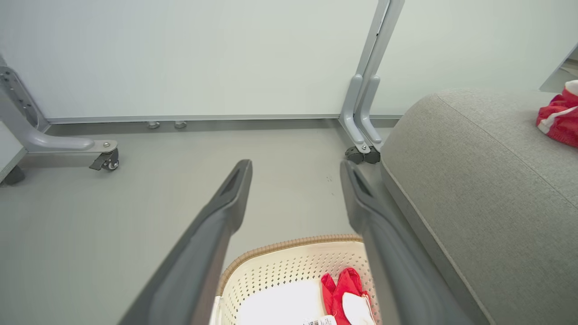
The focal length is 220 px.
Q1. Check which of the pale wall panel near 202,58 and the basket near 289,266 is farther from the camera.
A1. The pale wall panel.

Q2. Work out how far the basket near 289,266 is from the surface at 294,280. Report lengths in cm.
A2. ~6.4 cm.

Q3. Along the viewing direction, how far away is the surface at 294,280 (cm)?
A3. ~45.2 cm.

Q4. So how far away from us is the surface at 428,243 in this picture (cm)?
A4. ~48.4 cm.

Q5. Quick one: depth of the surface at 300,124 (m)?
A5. ~0.876 m.

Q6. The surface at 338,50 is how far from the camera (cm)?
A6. ~67.0 cm.

